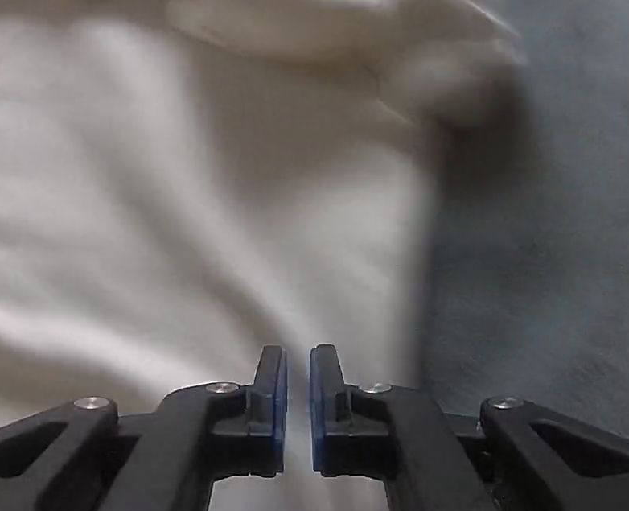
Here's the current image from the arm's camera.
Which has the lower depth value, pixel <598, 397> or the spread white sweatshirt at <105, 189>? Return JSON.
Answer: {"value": "pixel <598, 397>"}
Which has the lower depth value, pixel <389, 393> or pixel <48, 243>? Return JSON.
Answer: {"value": "pixel <389, 393>"}
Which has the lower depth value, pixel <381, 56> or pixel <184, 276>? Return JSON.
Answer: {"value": "pixel <184, 276>"}
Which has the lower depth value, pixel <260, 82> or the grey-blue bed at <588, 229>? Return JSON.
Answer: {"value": "grey-blue bed at <588, 229>"}
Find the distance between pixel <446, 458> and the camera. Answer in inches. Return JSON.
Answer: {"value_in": 3.0}
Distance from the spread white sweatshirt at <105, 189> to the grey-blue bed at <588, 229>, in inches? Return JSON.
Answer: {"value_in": 7.1}
